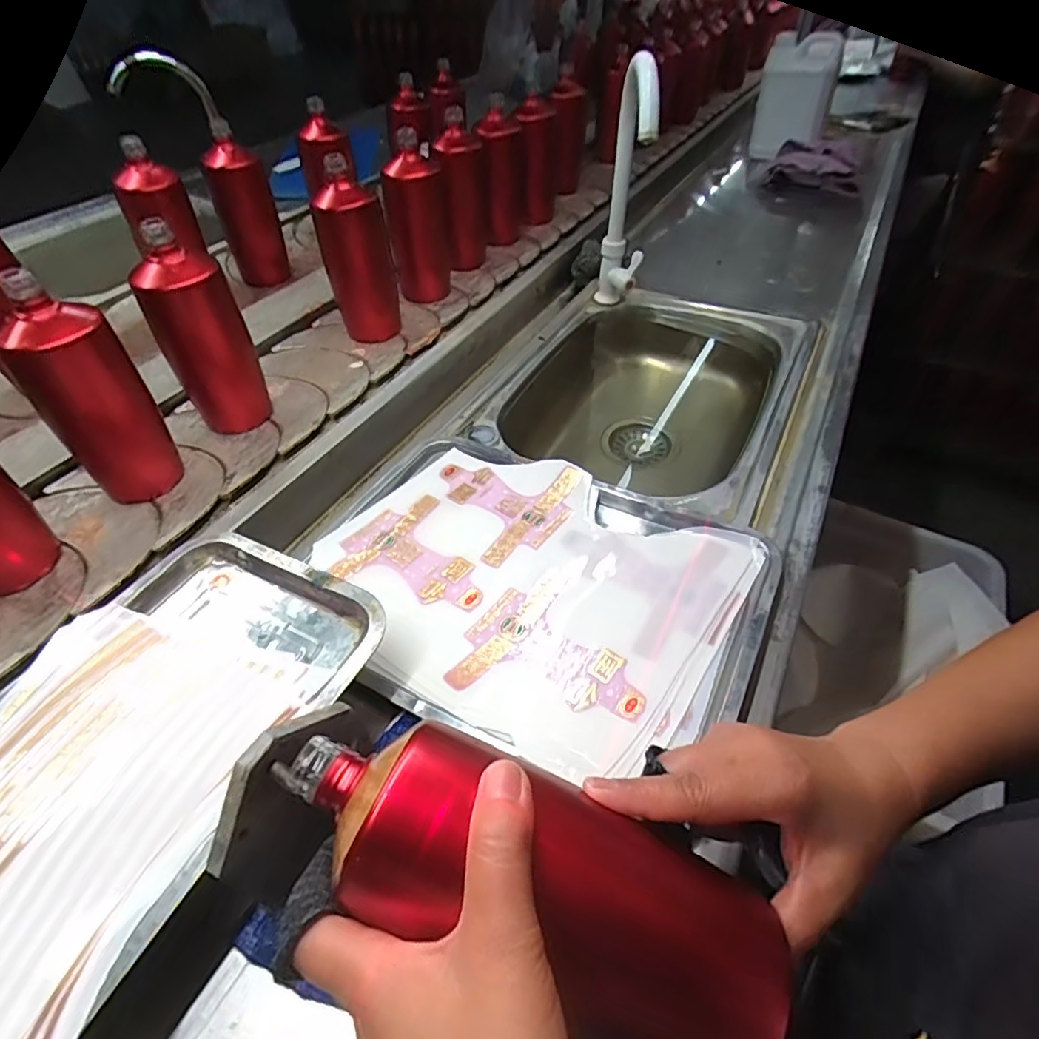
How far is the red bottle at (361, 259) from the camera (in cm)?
72.2
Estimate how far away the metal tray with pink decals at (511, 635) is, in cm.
49.0
